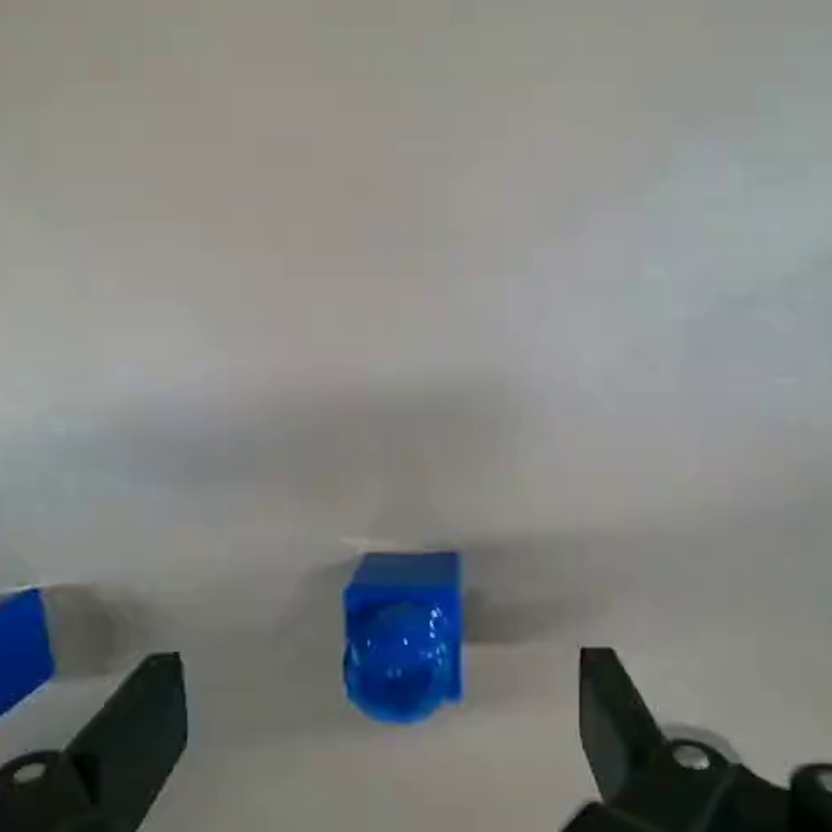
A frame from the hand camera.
What would a ruler say the end blue block is, lengthwise? No need to be exact. Say it as you would aloud.
fifty-one millimetres
need width of the end blue block
No need to be exact. Say it as you would aloud.
thirty-two millimetres
How far away does the end blue block sit from the point where this was shot? No need to be exact. Say it as you would aloud.
one hundred seventy-seven millimetres
